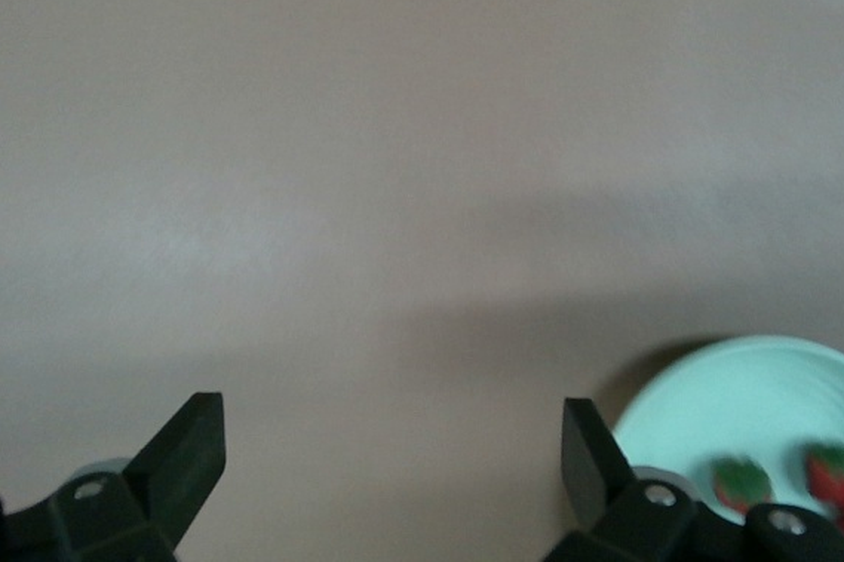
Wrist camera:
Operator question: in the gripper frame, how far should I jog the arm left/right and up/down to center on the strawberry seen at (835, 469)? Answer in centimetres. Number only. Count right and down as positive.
24.1, 9.8
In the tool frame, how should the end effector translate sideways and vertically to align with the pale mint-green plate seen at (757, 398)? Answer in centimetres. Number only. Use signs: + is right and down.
20.7, 6.5
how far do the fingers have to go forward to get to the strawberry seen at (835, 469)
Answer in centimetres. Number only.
15.3
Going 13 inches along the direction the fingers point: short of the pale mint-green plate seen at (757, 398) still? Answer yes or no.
no
